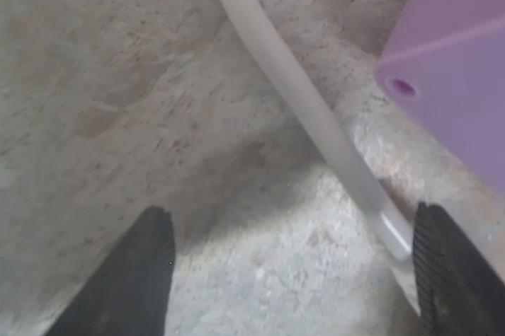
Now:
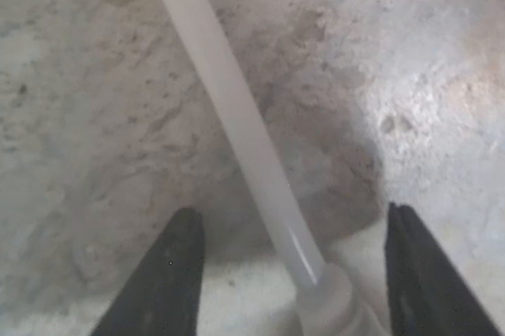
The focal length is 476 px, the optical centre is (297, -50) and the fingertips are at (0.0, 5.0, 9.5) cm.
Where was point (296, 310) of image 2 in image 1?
out of view
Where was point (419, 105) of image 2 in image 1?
[340, 221]
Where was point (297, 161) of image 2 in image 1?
[234, 275]
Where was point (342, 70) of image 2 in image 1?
[277, 192]
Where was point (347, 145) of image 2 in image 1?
[278, 259]
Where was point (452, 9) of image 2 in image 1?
[369, 139]
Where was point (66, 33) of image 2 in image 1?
[36, 163]
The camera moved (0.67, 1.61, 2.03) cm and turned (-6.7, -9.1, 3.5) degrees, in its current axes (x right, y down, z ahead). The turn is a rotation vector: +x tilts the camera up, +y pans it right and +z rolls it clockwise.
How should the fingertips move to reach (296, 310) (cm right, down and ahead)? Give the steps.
Match in image 1: out of view, so can't triangulate
Depth ≈ 9.9 cm
Right of the camera ≈ 0.0 cm
Down from the camera ≈ 7.0 cm
Offset = (right, down, depth) - fingertips = (0.0, 7.0, 9.9) - (0.0, 5.0, 9.5) = (0.0, 2.0, 0.4) cm
Between the fingers? no
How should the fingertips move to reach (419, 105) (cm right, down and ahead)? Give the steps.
Match in image 1: (340, 221)
Lens distortion: small, but non-square pixels can throw off triangulation
Depth ≈ 9.4 cm
Right of the camera ≈ 2.4 cm
Down from the camera ≈ 2.8 cm
Offset = (right, down, depth) - fingertips = (2.4, 2.8, 9.4) - (0.0, 5.0, 9.5) = (2.4, -2.2, -0.1) cm
Between the fingers? no
